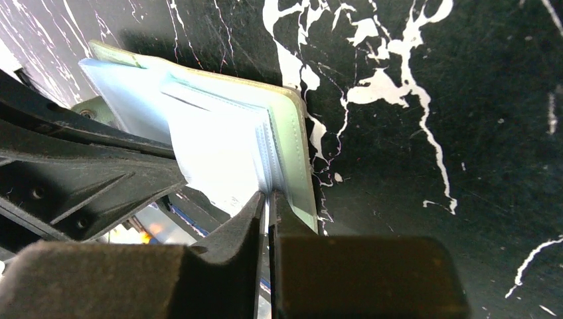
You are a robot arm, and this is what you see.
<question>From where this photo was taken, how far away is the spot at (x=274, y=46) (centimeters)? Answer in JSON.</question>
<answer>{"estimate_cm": 9.9}</answer>
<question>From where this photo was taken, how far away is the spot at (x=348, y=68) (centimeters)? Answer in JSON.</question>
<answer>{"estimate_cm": 8.6}</answer>
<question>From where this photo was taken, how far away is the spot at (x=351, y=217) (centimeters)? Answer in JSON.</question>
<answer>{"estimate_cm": 13.1}</answer>
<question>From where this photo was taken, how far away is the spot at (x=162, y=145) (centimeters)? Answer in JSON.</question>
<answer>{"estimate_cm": 16.8}</answer>
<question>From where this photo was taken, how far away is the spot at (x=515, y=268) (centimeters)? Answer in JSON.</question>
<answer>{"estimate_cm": 9.0}</answer>
